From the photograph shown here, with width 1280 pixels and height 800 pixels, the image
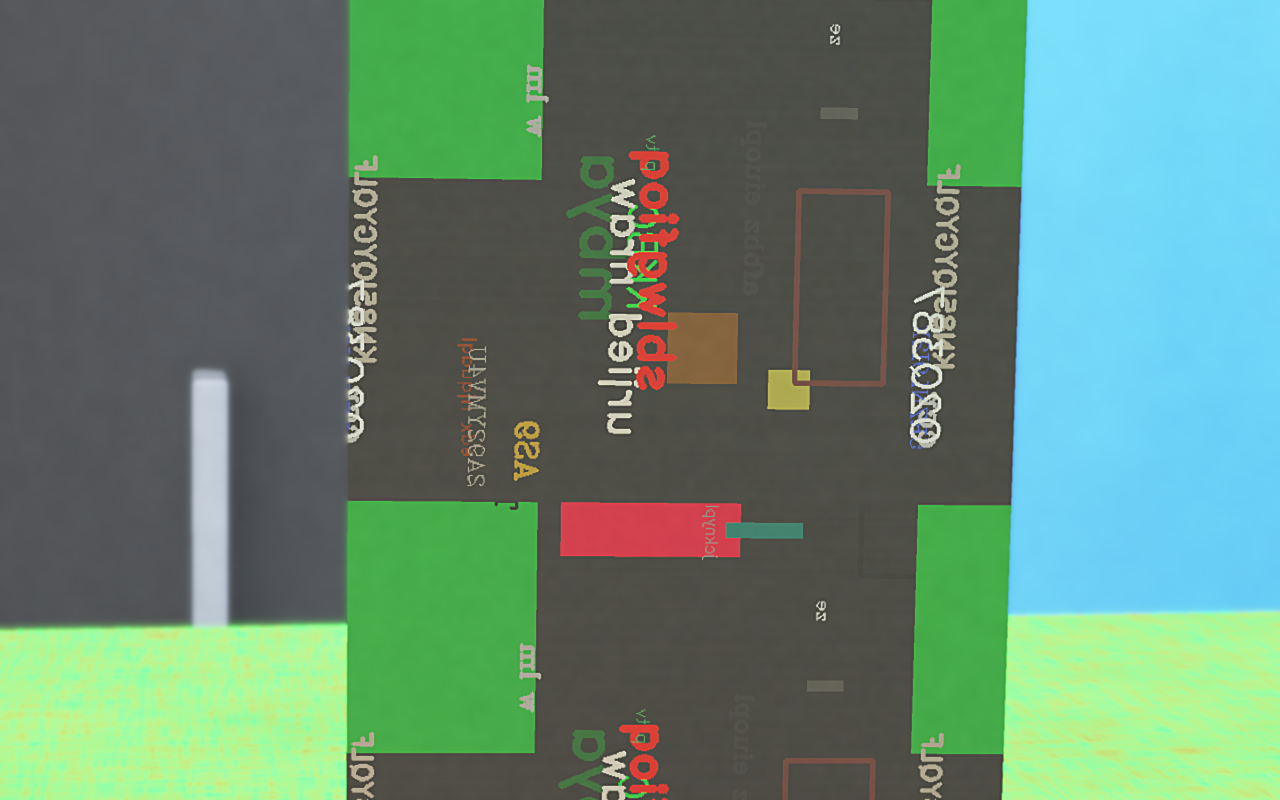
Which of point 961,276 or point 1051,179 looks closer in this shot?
point 961,276

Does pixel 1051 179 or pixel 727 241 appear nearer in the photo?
pixel 727 241

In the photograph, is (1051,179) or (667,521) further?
(1051,179)

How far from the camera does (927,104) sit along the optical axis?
373mm

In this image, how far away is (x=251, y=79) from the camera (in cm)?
356.3

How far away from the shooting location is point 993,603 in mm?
382

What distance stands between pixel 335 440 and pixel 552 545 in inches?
125.67

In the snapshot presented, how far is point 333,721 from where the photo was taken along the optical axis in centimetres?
61.5

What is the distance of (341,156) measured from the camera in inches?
137.84

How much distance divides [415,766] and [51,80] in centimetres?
347.9

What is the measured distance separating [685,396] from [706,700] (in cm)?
4.3

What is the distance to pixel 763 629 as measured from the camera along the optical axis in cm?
38.0

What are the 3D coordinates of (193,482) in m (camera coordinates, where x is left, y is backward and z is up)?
(0.574, -3.523, -0.106)

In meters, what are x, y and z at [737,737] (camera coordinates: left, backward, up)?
(-0.014, -0.382, -0.047)

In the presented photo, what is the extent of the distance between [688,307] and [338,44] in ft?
10.395

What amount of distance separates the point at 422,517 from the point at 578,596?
24 mm

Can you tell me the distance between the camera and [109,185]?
3701 millimetres

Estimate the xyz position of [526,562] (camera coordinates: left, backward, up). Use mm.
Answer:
(16, -377, -22)

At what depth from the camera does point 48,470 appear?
3803 millimetres

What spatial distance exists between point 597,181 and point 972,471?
0.066 meters

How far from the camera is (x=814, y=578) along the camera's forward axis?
38.0cm
